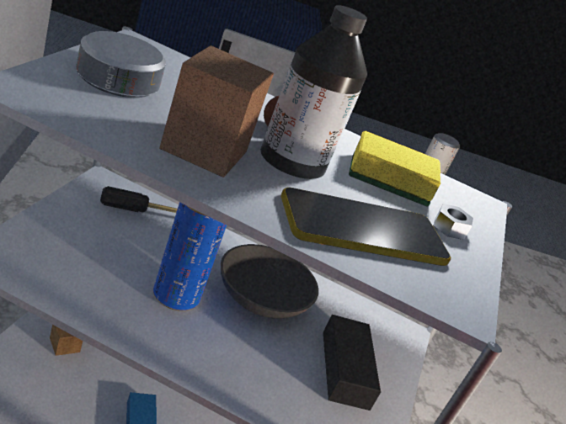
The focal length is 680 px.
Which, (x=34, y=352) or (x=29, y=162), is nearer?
(x=34, y=352)

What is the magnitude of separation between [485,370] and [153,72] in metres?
0.41

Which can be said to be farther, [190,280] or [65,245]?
[65,245]

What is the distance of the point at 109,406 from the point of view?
0.84m

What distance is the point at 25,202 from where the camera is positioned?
1.14m

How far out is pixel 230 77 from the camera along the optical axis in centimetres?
56.4

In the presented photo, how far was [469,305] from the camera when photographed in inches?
21.93

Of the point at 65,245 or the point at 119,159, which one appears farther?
the point at 65,245

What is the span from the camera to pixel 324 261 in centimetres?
54.0

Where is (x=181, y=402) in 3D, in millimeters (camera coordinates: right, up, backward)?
(-132, -248, -882)

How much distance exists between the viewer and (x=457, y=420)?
104.6 cm

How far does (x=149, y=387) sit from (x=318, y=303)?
0.838 feet

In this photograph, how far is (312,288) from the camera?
796 millimetres

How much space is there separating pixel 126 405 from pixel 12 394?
0.448 ft

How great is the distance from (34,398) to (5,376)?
4.8cm

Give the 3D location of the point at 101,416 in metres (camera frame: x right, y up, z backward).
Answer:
(-0.221, -0.250, -0.823)

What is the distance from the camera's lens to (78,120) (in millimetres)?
595
